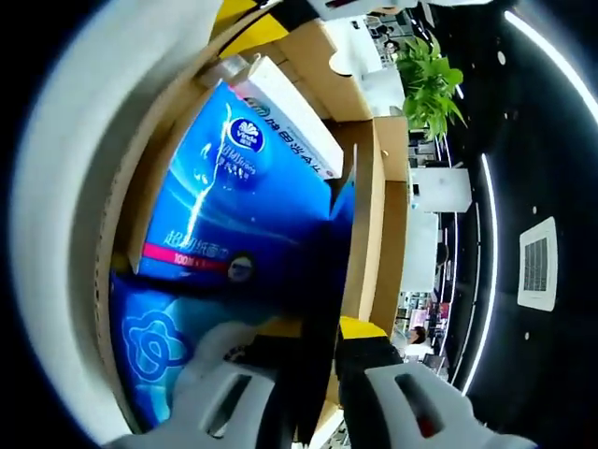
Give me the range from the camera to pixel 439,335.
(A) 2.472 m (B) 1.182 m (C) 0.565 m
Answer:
A
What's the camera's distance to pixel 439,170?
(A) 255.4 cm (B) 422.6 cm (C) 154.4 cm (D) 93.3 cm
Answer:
B
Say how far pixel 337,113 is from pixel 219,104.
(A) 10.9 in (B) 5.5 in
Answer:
B
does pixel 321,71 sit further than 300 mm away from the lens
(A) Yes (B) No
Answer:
B
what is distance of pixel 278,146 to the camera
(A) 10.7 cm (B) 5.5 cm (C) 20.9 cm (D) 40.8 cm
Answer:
A
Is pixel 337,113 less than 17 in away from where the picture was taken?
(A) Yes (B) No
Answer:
A
